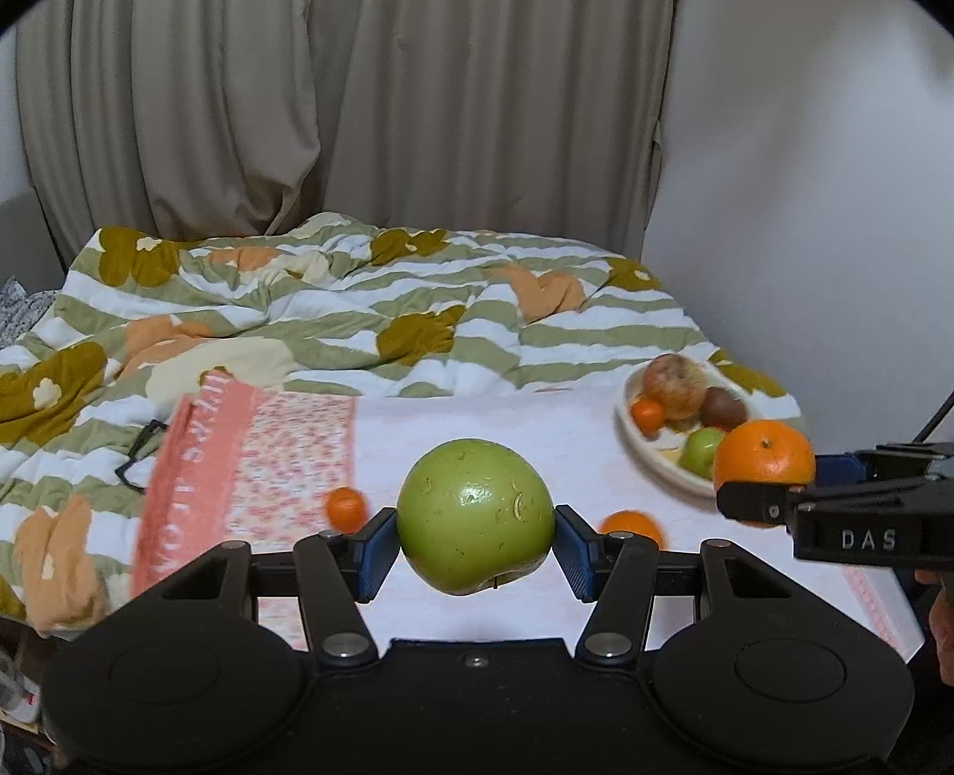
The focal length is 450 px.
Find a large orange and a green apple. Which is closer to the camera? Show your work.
Large orange: at (763, 450), depth ~ 18.4 cm
Green apple: at (475, 510), depth ~ 12.8 cm
Comparison: 12.8 < 18.4
Answer: green apple
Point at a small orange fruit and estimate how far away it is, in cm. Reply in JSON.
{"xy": [346, 507], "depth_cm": 32.1}
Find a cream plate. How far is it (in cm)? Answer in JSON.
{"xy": [650, 453], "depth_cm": 38.6}
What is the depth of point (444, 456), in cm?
14.3
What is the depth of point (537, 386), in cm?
79.0
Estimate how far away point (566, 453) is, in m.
0.421
